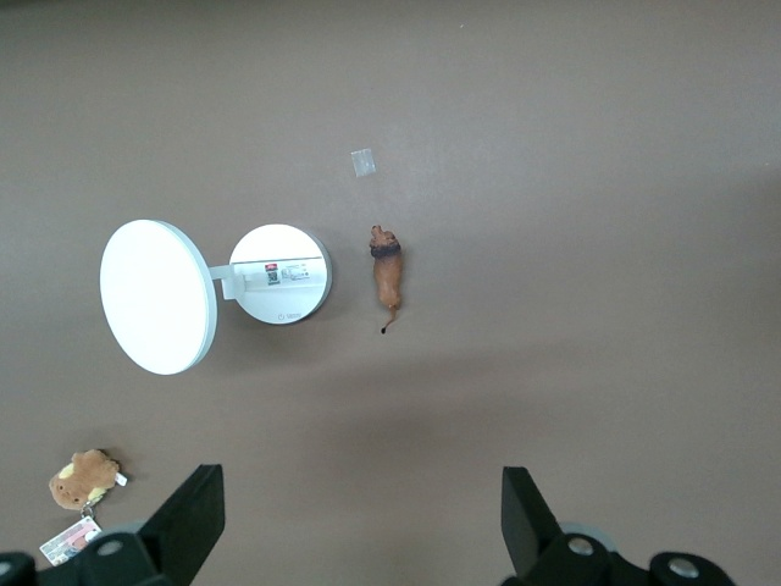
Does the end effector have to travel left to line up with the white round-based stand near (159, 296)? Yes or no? Yes
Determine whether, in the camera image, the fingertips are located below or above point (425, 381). Below
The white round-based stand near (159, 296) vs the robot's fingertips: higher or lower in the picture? Higher
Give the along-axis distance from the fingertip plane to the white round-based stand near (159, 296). 18.8 centimeters
